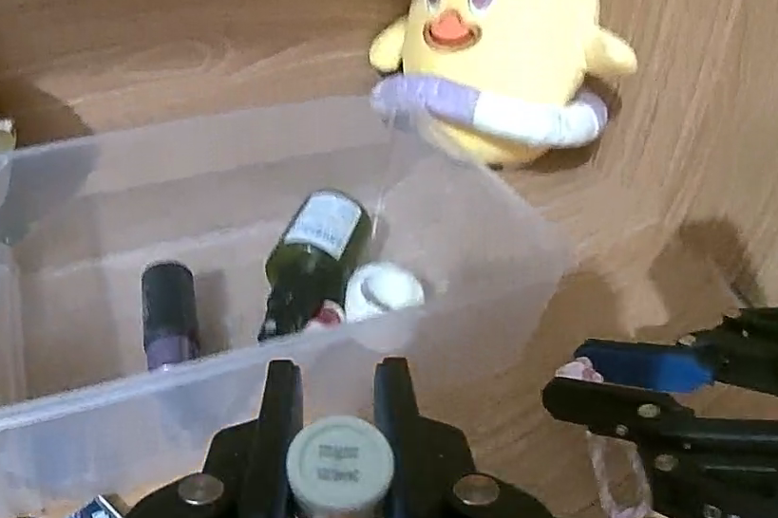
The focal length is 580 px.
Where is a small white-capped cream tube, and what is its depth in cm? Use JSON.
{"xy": [338, 458], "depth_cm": 8.6}
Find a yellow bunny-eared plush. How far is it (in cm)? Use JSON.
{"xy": [502, 13], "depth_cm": 34.2}
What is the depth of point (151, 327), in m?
0.247
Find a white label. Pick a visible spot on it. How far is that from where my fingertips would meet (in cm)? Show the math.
Where the fingertips would meet: at (338, 383), depth ≈ 13.1 cm
White label: at (328, 219), depth ≈ 28.5 cm
Forward = object depth - fingertip depth = 28.5 - 13.1 = 15.4 cm
Right of the fingertips ≈ -0.5 cm
Down from the fingertips ≈ -4.1 cm
Distance = √(forward² + right² + down²) = √(15.4² + (-0.5)² + (-4.1)²) = 15.9 cm
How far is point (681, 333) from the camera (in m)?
0.306
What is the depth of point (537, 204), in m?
0.397
